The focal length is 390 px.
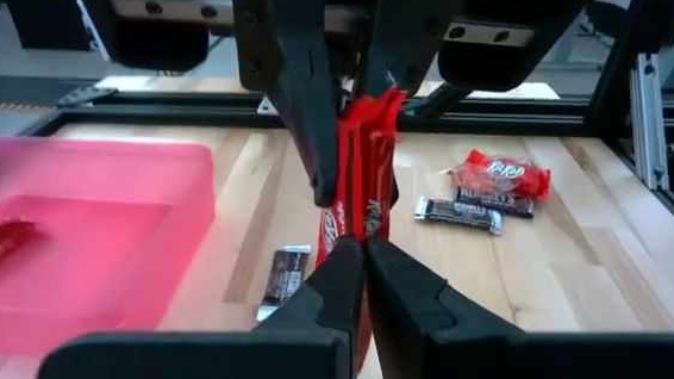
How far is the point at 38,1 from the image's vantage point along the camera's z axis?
3221 millimetres

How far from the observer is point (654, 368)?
0.036 m

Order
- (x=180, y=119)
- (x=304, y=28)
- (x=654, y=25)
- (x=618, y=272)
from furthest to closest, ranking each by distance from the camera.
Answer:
1. (x=180, y=119)
2. (x=654, y=25)
3. (x=618, y=272)
4. (x=304, y=28)

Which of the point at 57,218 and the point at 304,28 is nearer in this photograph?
the point at 304,28

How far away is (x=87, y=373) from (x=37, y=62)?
427.6 centimetres

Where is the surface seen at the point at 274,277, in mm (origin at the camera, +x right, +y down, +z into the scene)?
(-50, 70, 308)

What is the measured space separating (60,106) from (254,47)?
53.7cm

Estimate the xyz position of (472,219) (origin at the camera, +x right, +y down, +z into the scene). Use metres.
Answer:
(0.126, 0.028, 0.363)

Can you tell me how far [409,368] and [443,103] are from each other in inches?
17.99

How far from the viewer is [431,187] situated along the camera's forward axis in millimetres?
412

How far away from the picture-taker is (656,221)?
0.368 meters

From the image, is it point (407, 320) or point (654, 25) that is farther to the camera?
point (654, 25)

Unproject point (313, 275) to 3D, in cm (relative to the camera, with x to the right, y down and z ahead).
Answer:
(-0.5, 1.8, 7.9)

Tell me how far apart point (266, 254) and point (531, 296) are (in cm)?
21.6

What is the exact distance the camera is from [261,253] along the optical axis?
0.335 meters

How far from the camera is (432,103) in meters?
0.490

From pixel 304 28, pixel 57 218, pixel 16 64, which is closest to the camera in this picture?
pixel 304 28

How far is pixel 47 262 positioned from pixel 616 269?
1.568 feet

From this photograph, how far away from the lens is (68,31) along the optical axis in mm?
3356

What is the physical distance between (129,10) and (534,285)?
31.9 centimetres

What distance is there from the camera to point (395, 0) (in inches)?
4.99

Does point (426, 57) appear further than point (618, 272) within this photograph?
No

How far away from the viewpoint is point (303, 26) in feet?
0.406
